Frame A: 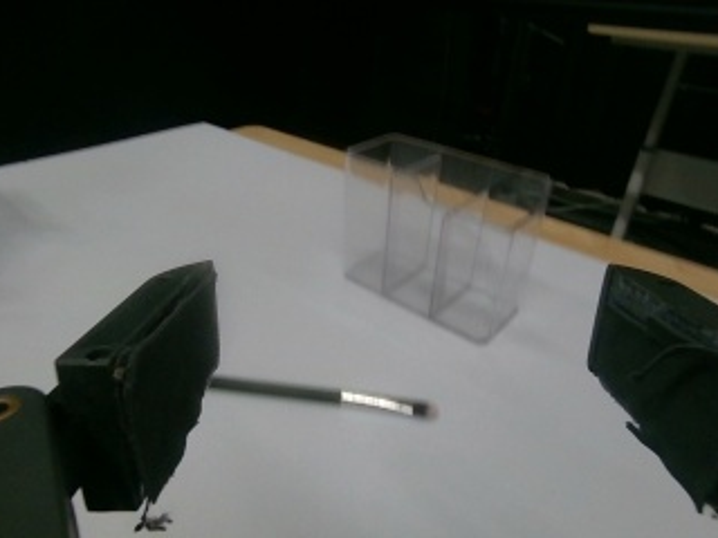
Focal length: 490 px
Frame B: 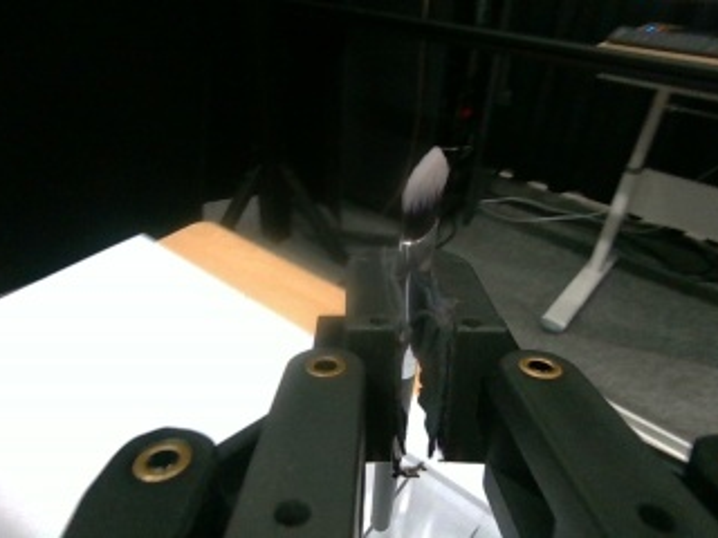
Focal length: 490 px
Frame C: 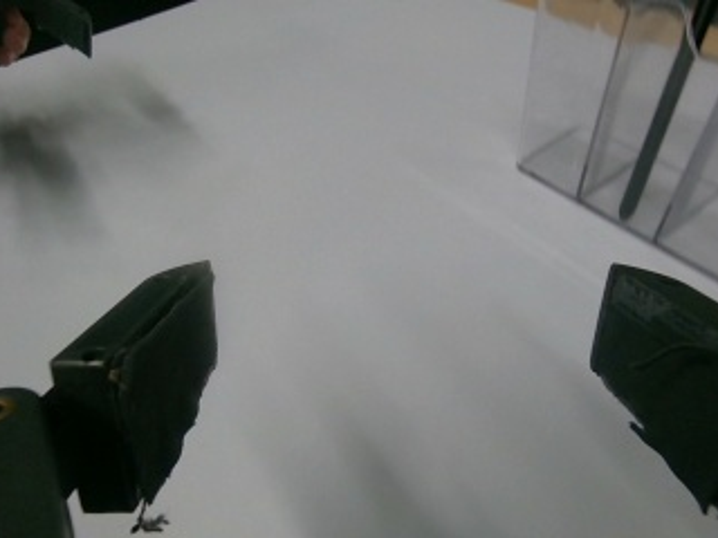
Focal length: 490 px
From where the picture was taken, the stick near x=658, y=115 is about 7.5 inches away.
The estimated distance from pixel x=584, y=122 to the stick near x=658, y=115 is 1.4 inches.
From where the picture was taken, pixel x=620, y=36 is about 7.3 inches away.
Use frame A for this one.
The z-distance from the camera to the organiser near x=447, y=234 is 11.9 inches.
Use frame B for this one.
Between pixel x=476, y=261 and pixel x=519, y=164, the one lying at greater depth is pixel x=519, y=164.
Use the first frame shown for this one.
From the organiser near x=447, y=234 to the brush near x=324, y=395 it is 4.8 inches.
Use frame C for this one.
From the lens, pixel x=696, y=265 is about 8.3 inches away.
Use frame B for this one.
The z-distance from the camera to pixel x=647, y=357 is 53.3 inches.
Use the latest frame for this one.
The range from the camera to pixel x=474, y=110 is 12.5 inches.
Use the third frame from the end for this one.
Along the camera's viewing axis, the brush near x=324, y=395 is 11.0 inches out.
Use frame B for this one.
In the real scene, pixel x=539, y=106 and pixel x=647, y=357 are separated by 43.9 inches, point to point.
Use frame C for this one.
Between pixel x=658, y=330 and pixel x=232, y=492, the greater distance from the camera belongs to pixel x=232, y=492.
